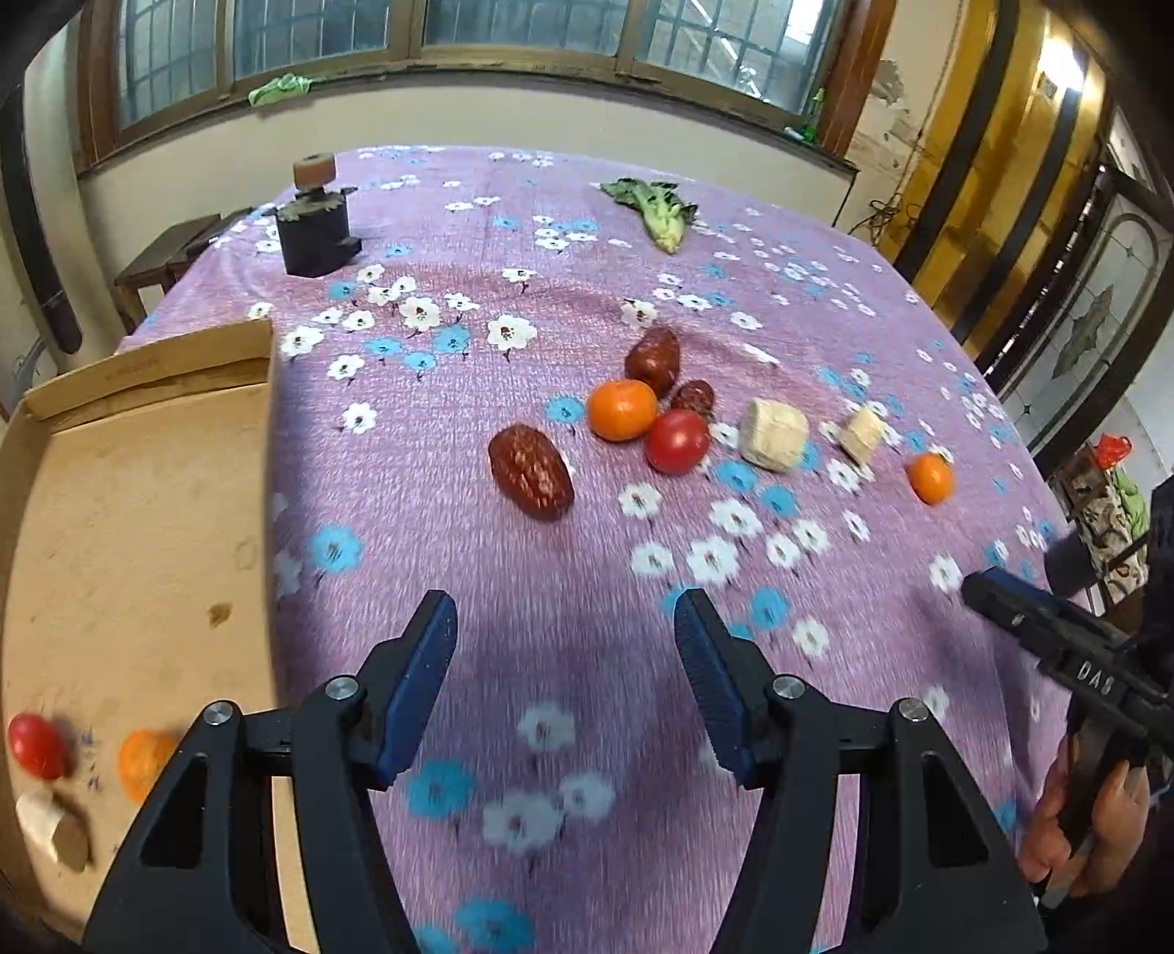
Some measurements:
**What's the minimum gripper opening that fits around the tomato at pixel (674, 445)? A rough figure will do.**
About 28 mm

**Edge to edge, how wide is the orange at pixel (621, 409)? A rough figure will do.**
About 33 mm

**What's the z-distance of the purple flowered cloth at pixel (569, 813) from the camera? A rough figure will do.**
About 123 mm

